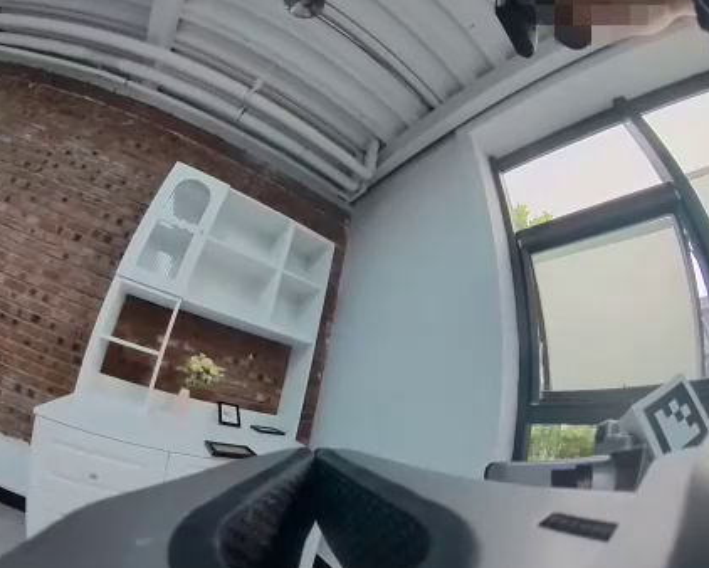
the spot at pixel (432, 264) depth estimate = 1320mm.
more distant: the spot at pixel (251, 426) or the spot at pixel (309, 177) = The spot at pixel (309, 177).
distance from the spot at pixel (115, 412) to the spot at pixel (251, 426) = 675mm.
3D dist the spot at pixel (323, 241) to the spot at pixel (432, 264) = 629mm.
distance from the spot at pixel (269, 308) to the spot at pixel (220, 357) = 413mm.
